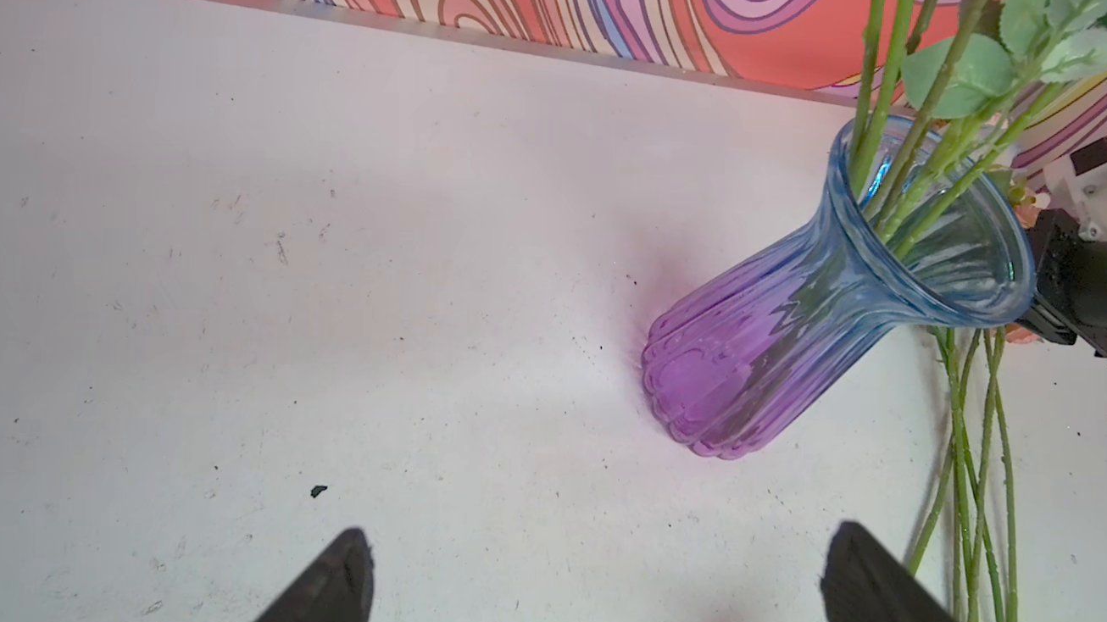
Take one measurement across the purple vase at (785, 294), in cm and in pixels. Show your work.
Actual span ≈ 21.8 cm
Edges: (642, 367), (997, 189)
Span in the image = √((997 − 642)² + (367 − 189)²) = 397 px
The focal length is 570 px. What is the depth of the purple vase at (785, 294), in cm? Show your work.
Distance = focal length × actual span ÷ span in the image = 570 × 21.8 ÷ 397 = 31.3 cm
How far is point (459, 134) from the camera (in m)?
0.464
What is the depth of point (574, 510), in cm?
34.8
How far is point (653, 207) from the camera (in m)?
0.493
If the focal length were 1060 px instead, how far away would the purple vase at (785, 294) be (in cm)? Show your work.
Distance = focal length × actual span ÷ span in the image = 1060 × 21.8 ÷ 397 = 58.2 cm
